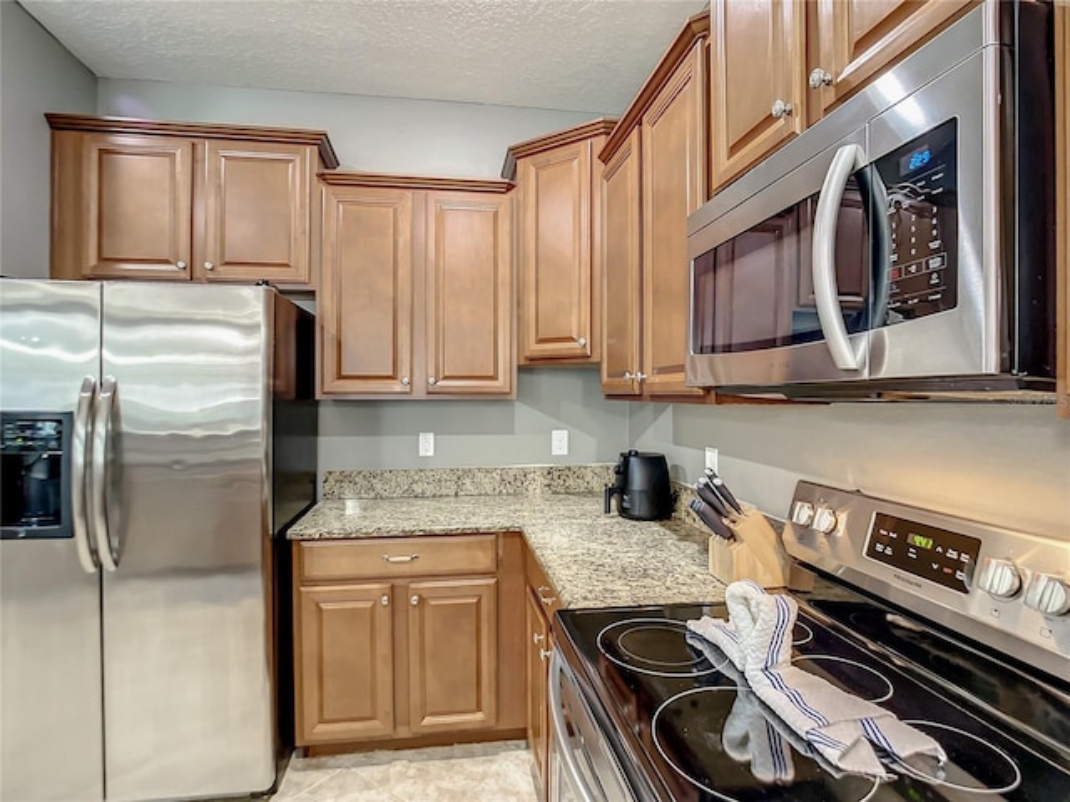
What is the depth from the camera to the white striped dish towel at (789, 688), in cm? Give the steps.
Opposite edges: (738, 581), (937, 775)
True size across the view ~ 39.8 cm
Apparent size = sqrt((937 - 738)**2 + (775 - 581)**2) = 278 px
Focal length ~ 610 px
Distance = focal length * true size / apparent size = 610 * 39.8 / 278 = 87.3 cm
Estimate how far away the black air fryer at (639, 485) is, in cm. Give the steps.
Opposite edges: (603, 497), (675, 497)
True size across the view ~ 27.0 cm
Apparent size = 675 - 603 = 72 px
Distance = focal length * true size / apparent size = 610 * 27.0 / 72 = 228.8 cm
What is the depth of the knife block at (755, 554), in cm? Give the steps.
Opposite edges: (711, 574), (813, 575)
True size across the view ~ 23.8 cm
Apparent size = sqrt((813 - 711)**2 + (575 - 574)**2) = 102 px
Distance = focal length * true size / apparent size = 610 * 23.8 / 102 = 142.3 cm
